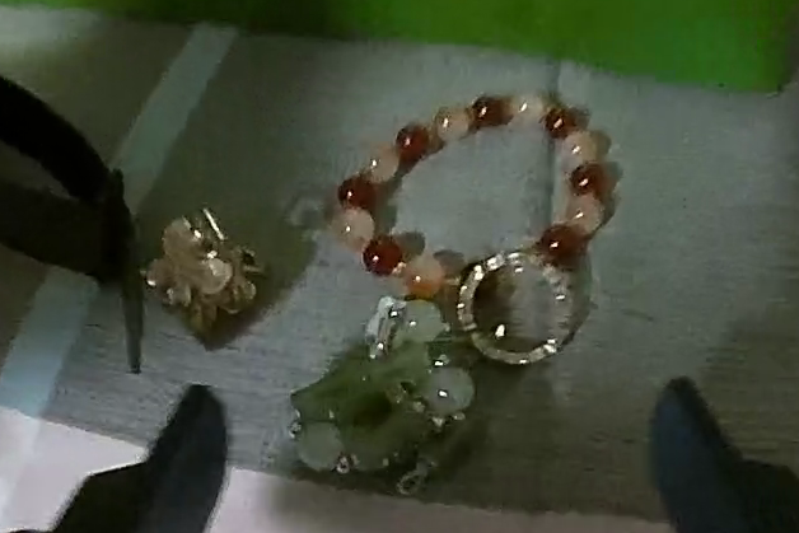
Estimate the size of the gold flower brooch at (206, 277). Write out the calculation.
Actual span: about 2.3 cm
Edge pixels: (161, 233), (243, 313)
Apparent span = sqrt((243 - 161)^2 + (313 - 233)^2) = 115 px
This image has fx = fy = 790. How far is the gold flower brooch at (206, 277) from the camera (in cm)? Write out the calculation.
Depth = focal length * actual span / apparent span = 790 * 2.3 / 115 = 15.8 cm
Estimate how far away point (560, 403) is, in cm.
14.0
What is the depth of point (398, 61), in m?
0.205
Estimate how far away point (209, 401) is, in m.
0.112
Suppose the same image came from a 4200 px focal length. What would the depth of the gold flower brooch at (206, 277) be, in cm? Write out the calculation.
Depth = focal length * actual span / apparent span = 4200 * 2.3 / 115 = 84.0 cm
